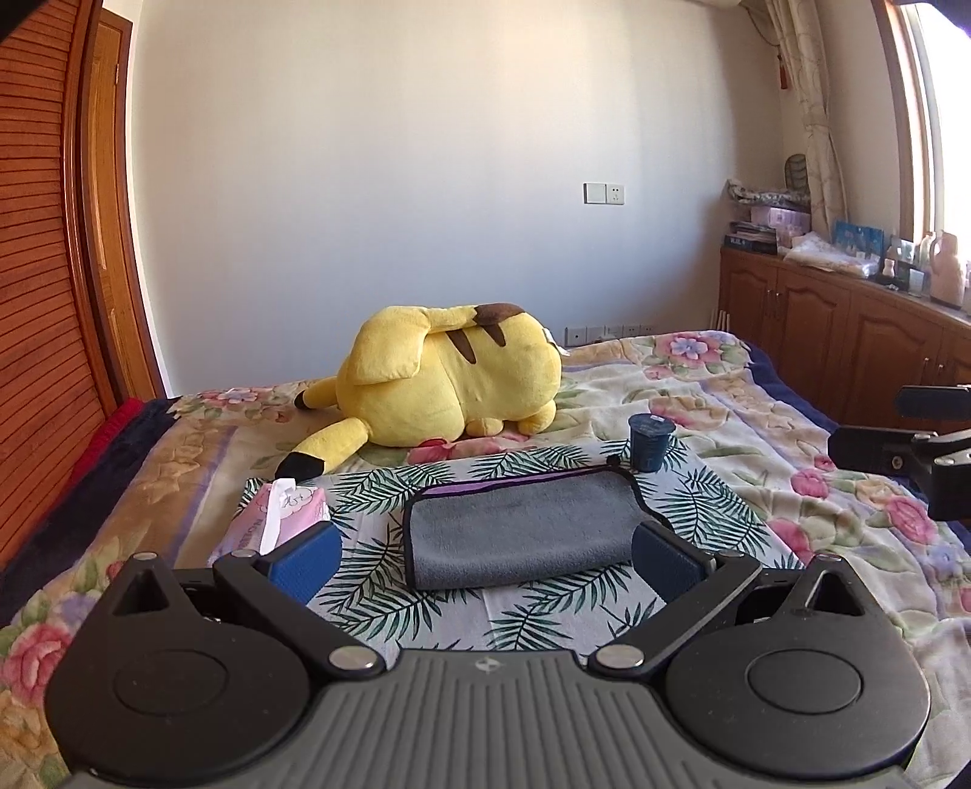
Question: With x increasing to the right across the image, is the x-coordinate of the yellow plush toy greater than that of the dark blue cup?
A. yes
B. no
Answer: B

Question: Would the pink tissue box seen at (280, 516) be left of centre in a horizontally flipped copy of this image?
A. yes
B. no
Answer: B

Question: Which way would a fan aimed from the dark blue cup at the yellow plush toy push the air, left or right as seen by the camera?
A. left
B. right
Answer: A

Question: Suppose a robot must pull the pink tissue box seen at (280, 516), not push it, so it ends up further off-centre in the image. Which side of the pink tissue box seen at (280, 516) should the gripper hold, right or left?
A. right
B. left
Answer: B

